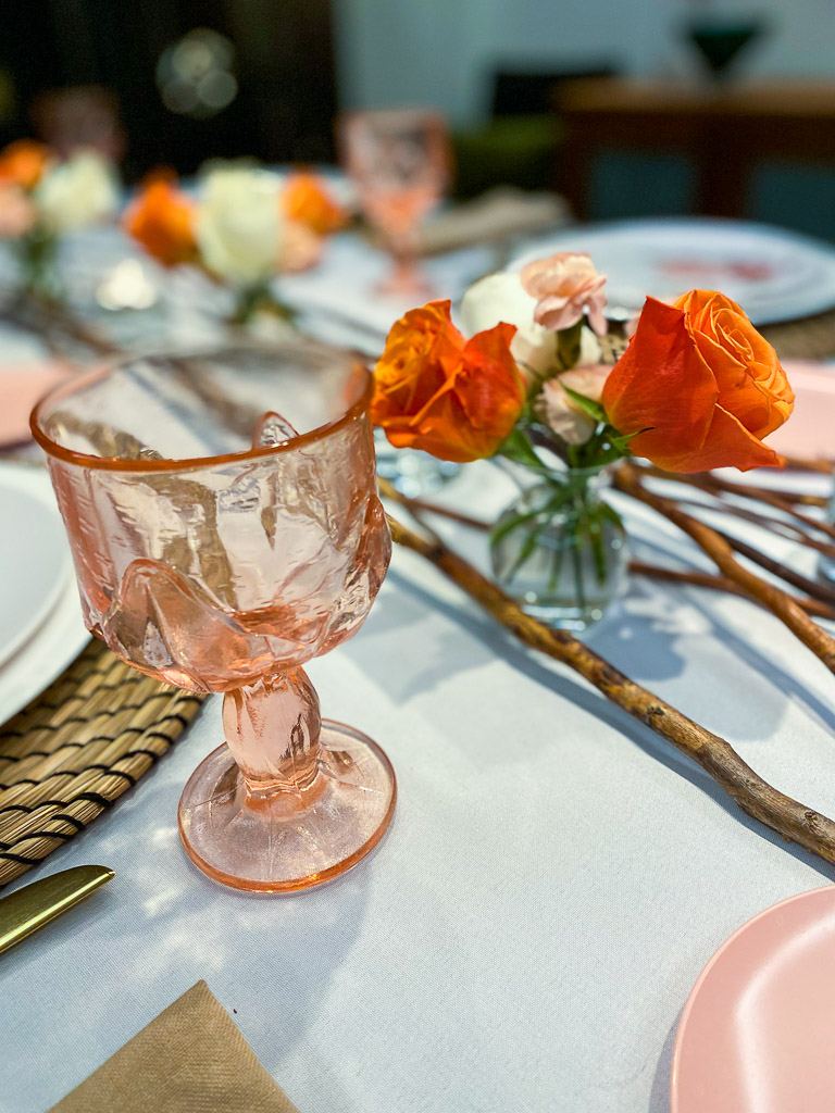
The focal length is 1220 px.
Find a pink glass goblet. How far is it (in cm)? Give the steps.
Location: (237, 582)
Edge pixels: (184, 359), (309, 884)
Size in the image = √((309 - 184)² + (884 - 359)²) = 540 px
Physical size ≈ 16.0 cm
Distance = focal length · physical size / size in the image = 1220 · 16.0 / 540 = 36.1 cm
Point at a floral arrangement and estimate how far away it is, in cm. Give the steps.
Location: (575, 410)
Edge pixels: (372, 416), (793, 400)
Size in the image = √((793 - 372)² + (416 - 400)²) = 421 px
Physical size ≈ 13.9 cm
Distance = focal length · physical size / size in the image = 1220 · 13.9 / 421 = 40.3 cm
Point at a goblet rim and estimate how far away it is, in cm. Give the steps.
Location: (186, 462)
Edge pixels: (29, 425), (370, 405)
Size in the image = √((370 - 29)² + (425 - 405)²) = 342 px
Physical size ≈ 9.3 cm
Distance = focal length · physical size / size in the image = 1220 · 9.3 / 342 = 33.2 cm
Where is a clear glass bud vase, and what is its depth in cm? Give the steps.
Location: (561, 549)
Edge pixels: (558, 627), (566, 467)
Size in the image = √((566 - 558)² + (627 - 467)²) = 160 px
Physical size ≈ 6.1 cm
Distance = focal length · physical size / size in the image = 1220 · 6.1 / 160 = 46.5 cm
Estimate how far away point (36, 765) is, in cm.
41.2
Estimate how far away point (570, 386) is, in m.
0.41
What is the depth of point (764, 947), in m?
0.33
